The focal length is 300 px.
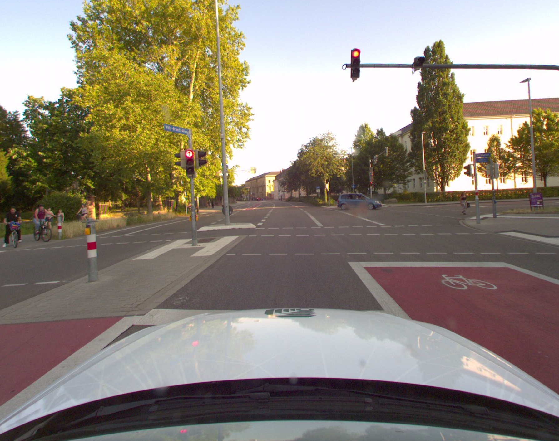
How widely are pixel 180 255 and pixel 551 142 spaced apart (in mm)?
47809

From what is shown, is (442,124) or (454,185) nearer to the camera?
(442,124)

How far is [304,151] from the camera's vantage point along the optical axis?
49930 millimetres

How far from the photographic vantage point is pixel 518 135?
42088 millimetres

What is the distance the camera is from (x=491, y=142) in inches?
1580

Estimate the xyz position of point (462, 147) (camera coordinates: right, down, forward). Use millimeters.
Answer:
(23277, -9180, 37253)

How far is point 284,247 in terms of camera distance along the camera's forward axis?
9166 millimetres

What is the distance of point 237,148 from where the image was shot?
41298 millimetres

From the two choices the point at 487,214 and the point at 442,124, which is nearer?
the point at 487,214

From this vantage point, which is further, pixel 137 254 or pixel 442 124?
pixel 442 124

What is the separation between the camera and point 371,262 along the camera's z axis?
6902 mm

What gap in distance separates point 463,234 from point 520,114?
53364mm

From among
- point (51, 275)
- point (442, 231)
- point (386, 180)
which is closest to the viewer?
point (51, 275)

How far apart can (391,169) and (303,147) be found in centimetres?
1465

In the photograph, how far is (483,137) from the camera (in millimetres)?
49631

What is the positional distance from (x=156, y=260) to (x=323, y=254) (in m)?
4.36

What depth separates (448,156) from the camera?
37.6 m

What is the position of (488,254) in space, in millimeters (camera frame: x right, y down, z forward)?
(5367, 835, 7738)

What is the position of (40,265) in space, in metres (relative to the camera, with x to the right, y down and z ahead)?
(-6.67, 1.21, 8.75)

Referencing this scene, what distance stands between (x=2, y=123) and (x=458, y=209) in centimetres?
5997

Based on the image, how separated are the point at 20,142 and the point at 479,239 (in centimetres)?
5871

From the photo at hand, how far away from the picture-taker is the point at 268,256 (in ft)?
26.2

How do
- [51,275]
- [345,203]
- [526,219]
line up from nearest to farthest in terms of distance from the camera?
[51,275] → [526,219] → [345,203]
